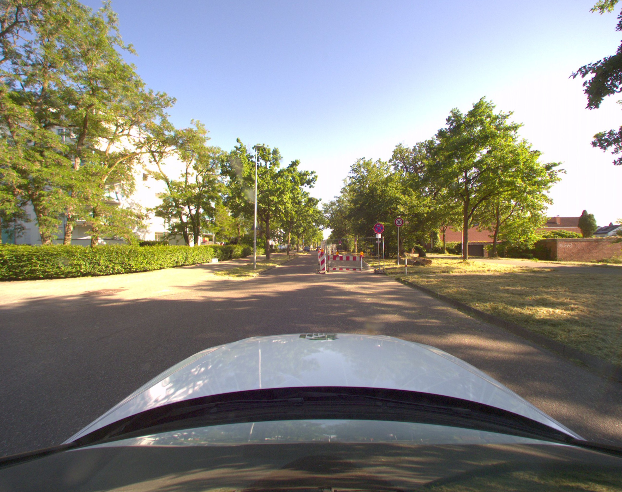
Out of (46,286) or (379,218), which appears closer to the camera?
(46,286)

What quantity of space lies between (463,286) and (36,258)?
17.7 meters

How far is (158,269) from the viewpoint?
49.5 ft

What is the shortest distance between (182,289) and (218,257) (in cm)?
1434

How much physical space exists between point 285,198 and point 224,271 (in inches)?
352

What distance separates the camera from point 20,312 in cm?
618

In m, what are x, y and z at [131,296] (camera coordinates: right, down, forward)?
(-6.32, 1.75, 8.01)

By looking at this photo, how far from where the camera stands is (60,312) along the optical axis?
599 cm

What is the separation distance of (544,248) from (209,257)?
32314 mm

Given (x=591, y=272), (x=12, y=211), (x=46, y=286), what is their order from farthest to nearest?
(x=12, y=211) > (x=591, y=272) > (x=46, y=286)

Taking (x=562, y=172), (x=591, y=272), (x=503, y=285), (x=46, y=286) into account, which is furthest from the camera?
(x=562, y=172)

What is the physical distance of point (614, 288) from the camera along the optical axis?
22.7ft

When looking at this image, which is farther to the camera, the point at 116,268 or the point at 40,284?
the point at 116,268

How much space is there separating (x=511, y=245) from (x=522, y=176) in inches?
632

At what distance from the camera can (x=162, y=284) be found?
10373 mm

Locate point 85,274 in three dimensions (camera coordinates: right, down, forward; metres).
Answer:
(-11.87, 1.51, 12.01)

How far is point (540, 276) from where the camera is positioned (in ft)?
32.1

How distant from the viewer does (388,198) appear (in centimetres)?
2008

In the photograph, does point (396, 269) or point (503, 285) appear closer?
point (503, 285)

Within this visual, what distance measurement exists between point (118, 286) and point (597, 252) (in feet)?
120

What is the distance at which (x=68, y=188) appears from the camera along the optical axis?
15.2 m

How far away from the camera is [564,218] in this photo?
57.5 meters

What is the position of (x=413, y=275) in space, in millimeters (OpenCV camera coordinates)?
(4461, 1369, 10570)
